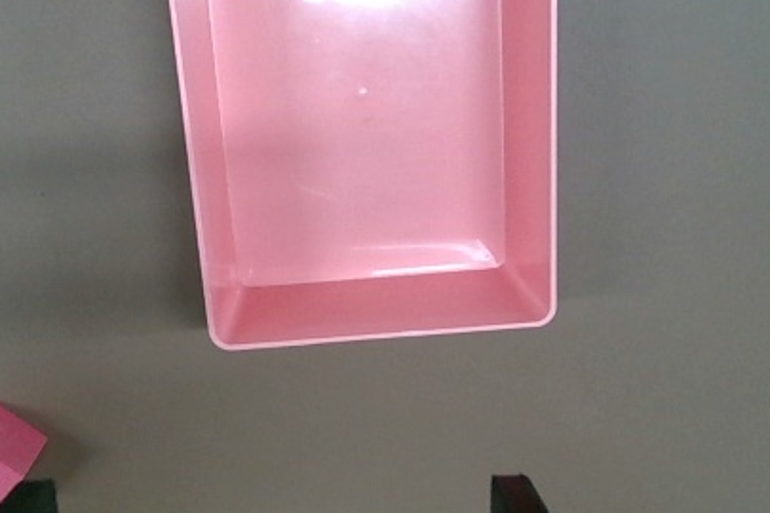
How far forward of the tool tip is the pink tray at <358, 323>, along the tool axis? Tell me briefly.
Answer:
About 35.7cm.
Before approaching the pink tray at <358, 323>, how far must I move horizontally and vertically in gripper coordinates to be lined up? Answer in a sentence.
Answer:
The gripper should go 3.9cm to the right and 5.6cm down.
